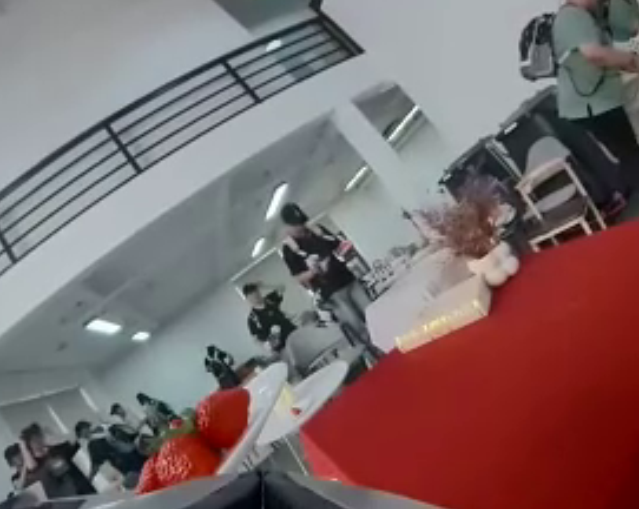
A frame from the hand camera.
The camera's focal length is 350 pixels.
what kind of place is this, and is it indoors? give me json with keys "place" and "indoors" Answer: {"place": "large room with a railed upper level", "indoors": true}
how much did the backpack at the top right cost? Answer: i can't tell what the backpack cost from a photo.
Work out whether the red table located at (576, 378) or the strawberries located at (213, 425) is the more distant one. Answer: It's the red table.
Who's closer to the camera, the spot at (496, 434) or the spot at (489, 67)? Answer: I'd say the spot at (496, 434).
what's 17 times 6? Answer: 17 times 6 is 102.
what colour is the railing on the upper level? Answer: the railing is black.
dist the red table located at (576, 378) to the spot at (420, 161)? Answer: I'd say 713 centimetres.
